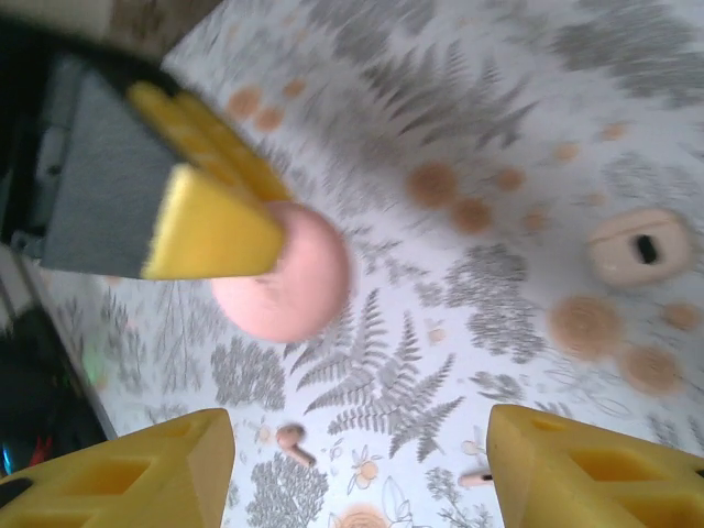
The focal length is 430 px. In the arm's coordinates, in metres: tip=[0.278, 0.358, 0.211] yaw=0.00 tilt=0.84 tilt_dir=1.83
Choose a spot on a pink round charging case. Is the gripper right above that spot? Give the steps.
Pink round charging case: at (289, 277)
Where the gripper would land: (445, 426)
Gap right in the picture ~ -0.027 m
Gap up in the picture ~ 0.044 m
Picture right, in the arm's axes = (cos(yaw), sin(yaw)) = (cos(0.00), sin(0.00)) = (1.000, 0.000)
Picture up, in the arm's axes = (-sin(yaw), cos(yaw)) = (0.000, 1.000)
Move = gap right * picture right + gap up * picture up = -0.027 * (1.000, 0.000) + 0.044 * (0.000, 1.000) = (-0.027, 0.044) m
Goal = tip + move = (0.278, 0.358) + (-0.027, 0.044) = (0.251, 0.402) m
Length of the move = sqrt((-0.027)**2 + 0.044**2) = 0.052 m
Lined up (within 0.02 m)? 0.052 >= 0.02, so no
